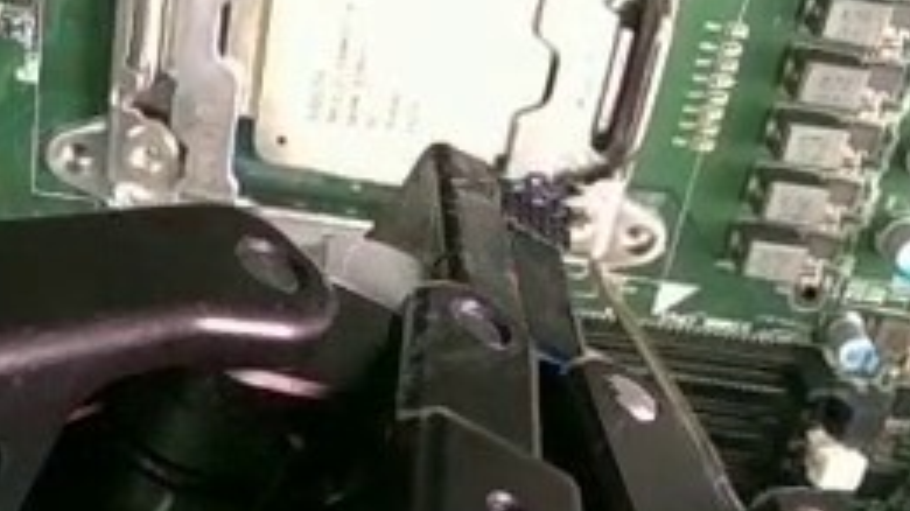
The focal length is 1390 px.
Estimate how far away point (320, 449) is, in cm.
11.4
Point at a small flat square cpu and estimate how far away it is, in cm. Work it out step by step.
Location: (397, 36)
Endpoints: (265, 30), (546, 65)
Size in pixels = sqrt((546 - 265)^2 + (65 - 30)^2) = 283 px
Actual size ≈ 4.3 cm
Depth = focal length * actual size / size in pixels = 1390 * 4.3 / 283 = 21.1 cm
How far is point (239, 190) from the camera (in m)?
0.230
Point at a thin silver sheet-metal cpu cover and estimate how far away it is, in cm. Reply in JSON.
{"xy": [586, 54], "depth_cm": 21.0}
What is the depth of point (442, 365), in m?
0.113
